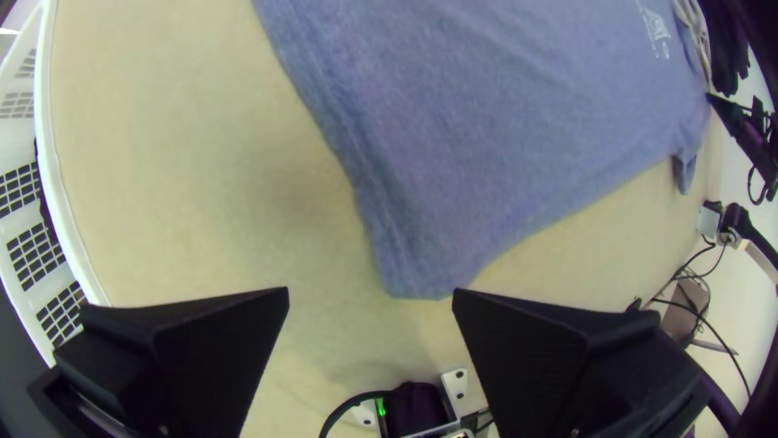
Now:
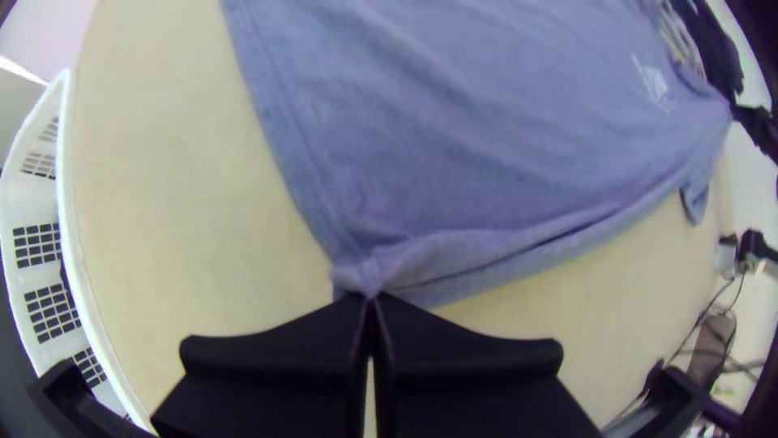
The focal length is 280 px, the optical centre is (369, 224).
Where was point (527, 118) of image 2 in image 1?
[520, 14]
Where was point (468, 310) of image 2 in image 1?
[456, 184]
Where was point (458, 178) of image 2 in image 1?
[449, 50]
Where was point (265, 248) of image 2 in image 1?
[247, 112]
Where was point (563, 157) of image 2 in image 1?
[555, 56]
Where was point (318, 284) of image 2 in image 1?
[300, 146]
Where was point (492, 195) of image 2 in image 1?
[482, 73]
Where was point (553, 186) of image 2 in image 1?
[544, 78]
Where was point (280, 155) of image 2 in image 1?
[269, 22]
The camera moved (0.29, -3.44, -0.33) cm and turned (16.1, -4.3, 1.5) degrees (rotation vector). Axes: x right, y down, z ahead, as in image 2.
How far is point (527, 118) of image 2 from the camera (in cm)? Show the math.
Match in image 1: (520, 14)
Lens distortion: too large to triangulate
Depth by eye ~ 16.2 cm
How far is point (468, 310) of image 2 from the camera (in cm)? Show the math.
Match in image 1: (456, 184)
Lens distortion: too large to triangulate
Depth by eye ~ 16.5 cm
